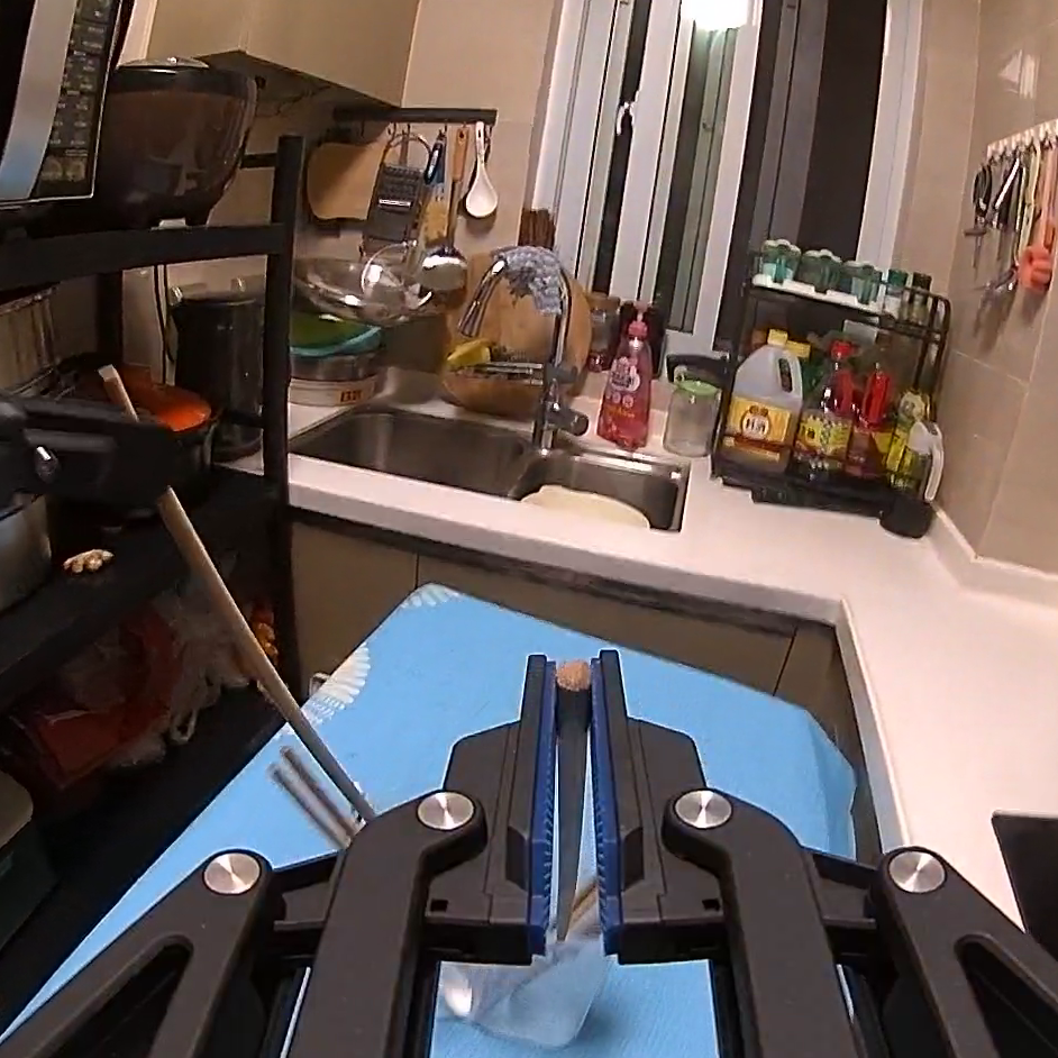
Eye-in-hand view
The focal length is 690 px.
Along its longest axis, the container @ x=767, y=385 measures 253 millimetres.
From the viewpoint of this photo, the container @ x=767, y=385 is 1184 millimetres away.
